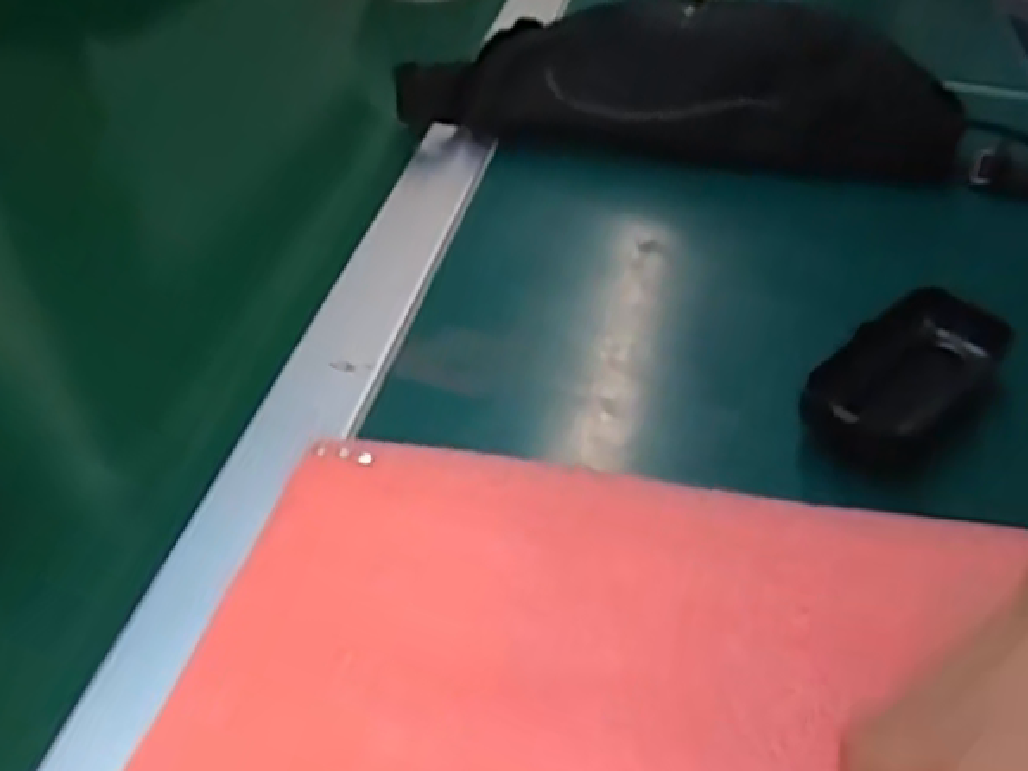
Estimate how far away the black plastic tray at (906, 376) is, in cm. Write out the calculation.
Opposite edges: (825, 448), (987, 309)
Actual span ≈ 8.9 cm
Apparent span = √((987 − 825)² + (448 − 309)²) = 213 px
Focal length ≈ 1040 px
Distance from the camera = focal length × actual span ÷ apparent span = 1040 × 8.9 ÷ 213 = 43.5 cm
